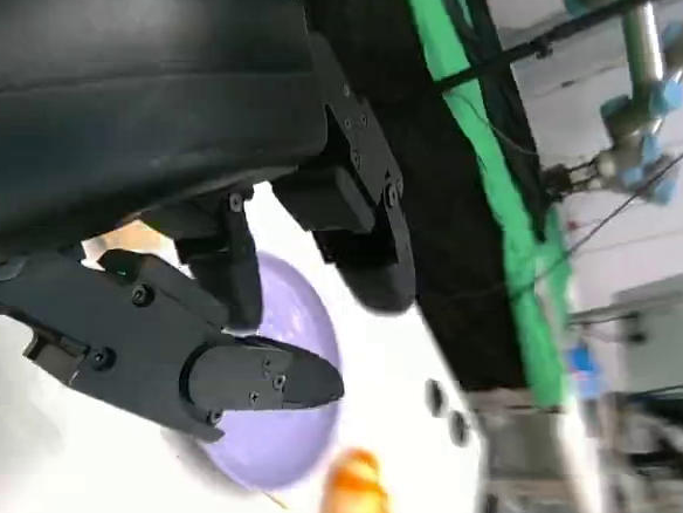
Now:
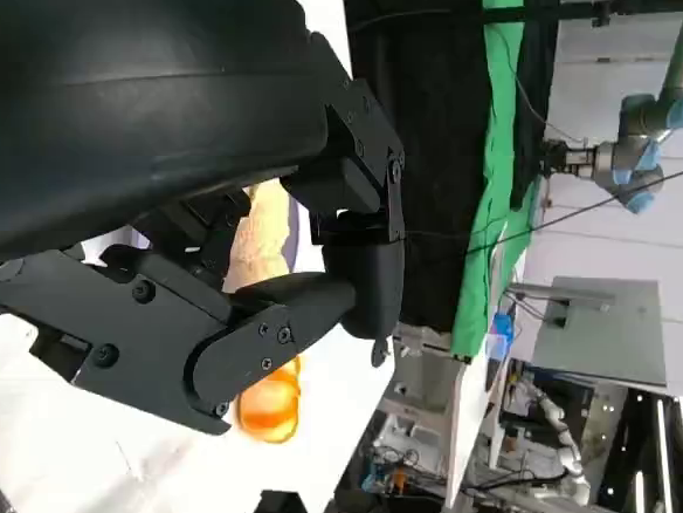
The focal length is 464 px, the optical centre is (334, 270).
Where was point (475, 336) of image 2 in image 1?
[552, 381]
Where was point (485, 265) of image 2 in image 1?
[534, 305]
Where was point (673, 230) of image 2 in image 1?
out of view
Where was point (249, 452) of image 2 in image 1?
out of view
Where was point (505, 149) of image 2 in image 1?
[507, 189]
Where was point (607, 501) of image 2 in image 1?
out of view
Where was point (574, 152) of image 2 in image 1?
[576, 171]
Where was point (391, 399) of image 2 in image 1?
[494, 479]
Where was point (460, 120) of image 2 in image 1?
[452, 180]
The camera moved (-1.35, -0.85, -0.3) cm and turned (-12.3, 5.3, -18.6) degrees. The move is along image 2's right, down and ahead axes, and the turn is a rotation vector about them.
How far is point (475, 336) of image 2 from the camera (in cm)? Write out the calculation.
Match in image 1: (552, 381)
Lens distortion: small
Corrected for the turn = (552, 381) rotated by (12.3, -5.3, 18.6) degrees = (467, 331)
Disparity in x = 467 - 475 = -8 px, too small to triangulate
Estimated depth: about 104.9 cm
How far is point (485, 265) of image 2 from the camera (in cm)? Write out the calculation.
Match in image 1: (534, 305)
Lens distortion: small
Corrected for the turn = (534, 305) rotated by (12.3, -5.3, 18.6) degrees = (480, 260)
Disparity in x = 480 - 485 = -5 px, too small to triangulate
Estimated depth: about 100.2 cm
